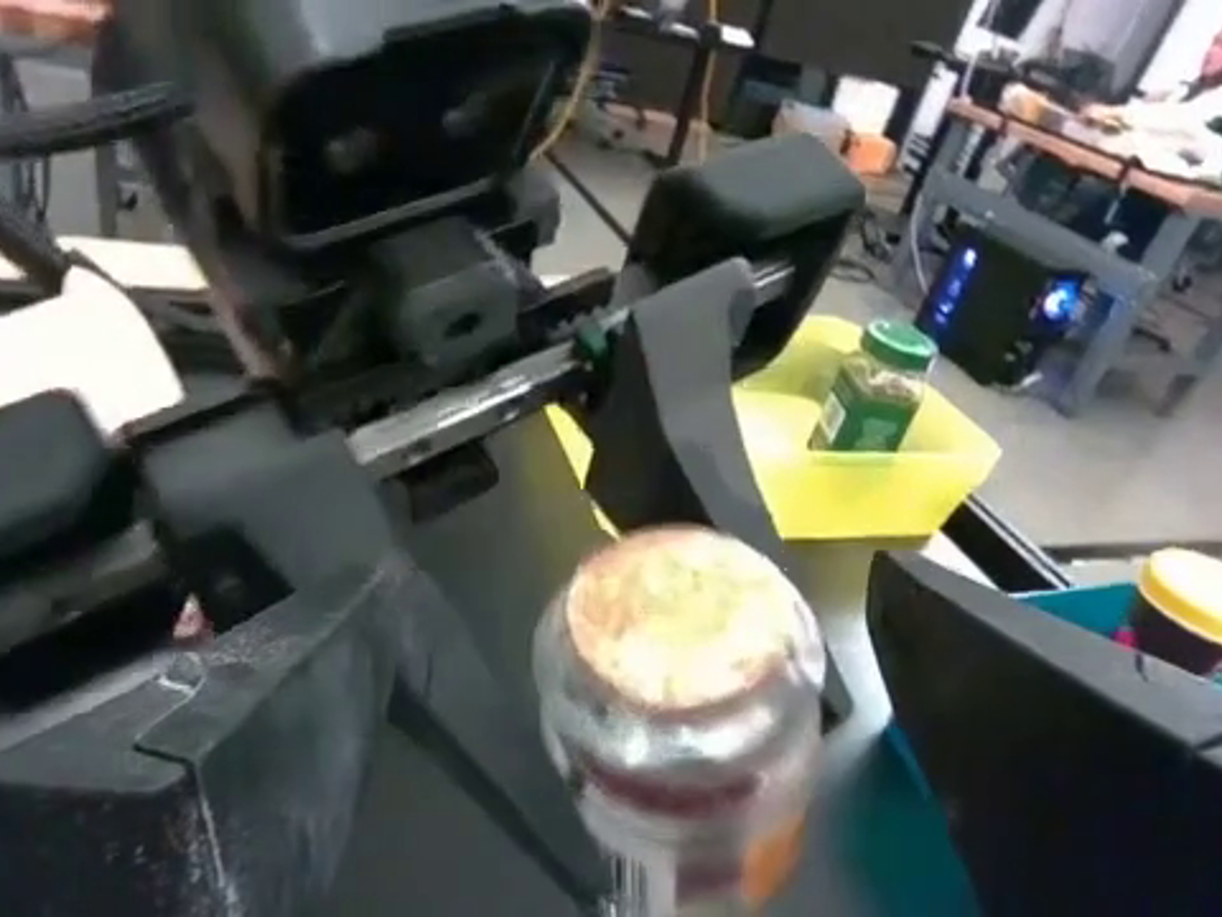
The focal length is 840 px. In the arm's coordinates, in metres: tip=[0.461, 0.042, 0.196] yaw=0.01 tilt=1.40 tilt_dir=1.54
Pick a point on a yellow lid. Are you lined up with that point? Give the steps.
Yellow lid: at (1200, 589)
Going straight down, the gripper lands at: (657, 600)
Gap right in the picture ≈ 0.266 m
Gap up in the picture ≈ 0.175 m
Picture right, in the arm's axes = (cos(yaw), sin(yaw)) = (cos(0.01), sin(0.01)) = (1.000, 0.010)
Picture up, in the arm's axes = (-sin(yaw), cos(yaw)) = (-0.010, 1.000)
Move = gap right · picture right + gap up · picture up = 0.266 · (1.000, 0.010) + 0.175 · (-0.010, 1.000) = (0.264, 0.178) m
Target = tip + move = (0.461, 0.042) + (0.264, 0.178) = (0.725, 0.220) m
Distance to move = √(0.264² + 0.178²) = 0.318 m
Lined up (within 0.02 m)? 0.318 ≥ 0.02, so no
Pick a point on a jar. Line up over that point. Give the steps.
Jar: at (678, 645)
Going straight down, the gripper lands at: (657, 600)
Gap right in the picture ≈ 0.002 m
Gap up in the picture ≈ -0.007 m
Picture right, in the arm's axes = (cos(yaw), sin(yaw)) = (cos(0.01), sin(0.01)) = (1.000, 0.010)
Picture up, in the arm's axes = (-sin(yaw), cos(yaw)) = (-0.010, 1.000)
Move = gap right · picture right + gap up · picture up = 0.002 · (1.000, 0.010) + (-0.007) · (-0.010, 1.000) = (0.002, -0.007) m
Target = tip + move = (0.461, 0.042) + (0.002, -0.007) = (0.463, 0.035) m
Distance to move = √(0.002² + (-0.007)²) = 0.007 m
Lined up before moving (within 0.02 m)? 0.007 < 0.02, so yes
